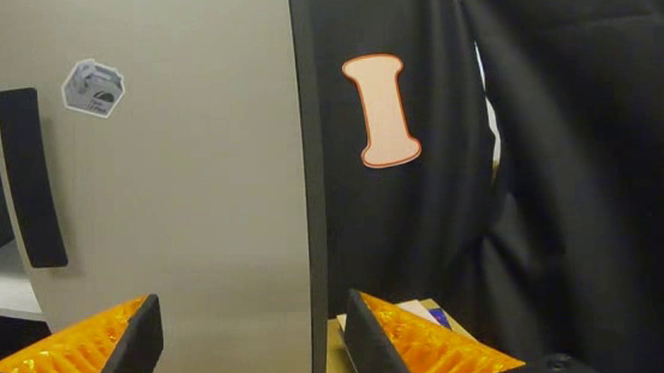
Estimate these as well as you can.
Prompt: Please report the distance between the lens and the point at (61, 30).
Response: 22.1 cm

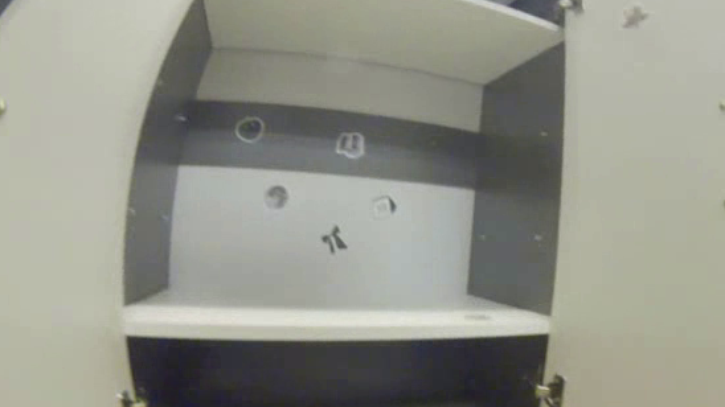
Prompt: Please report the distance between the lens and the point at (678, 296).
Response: 29.0 cm

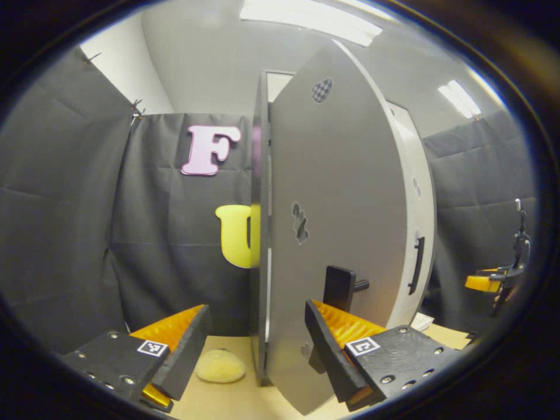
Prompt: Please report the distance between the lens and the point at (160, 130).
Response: 75.4 cm

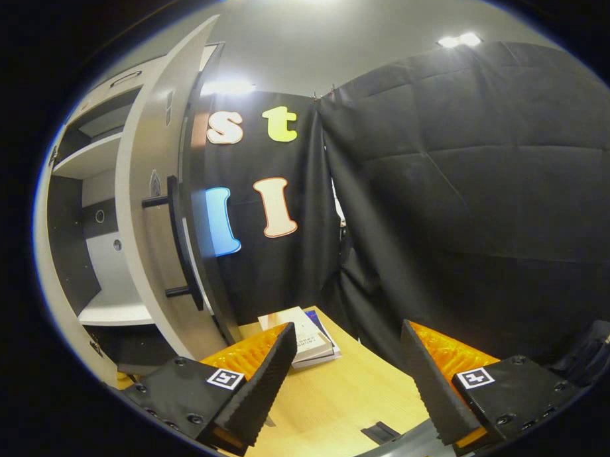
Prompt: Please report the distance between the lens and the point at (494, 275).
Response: 42.7 cm

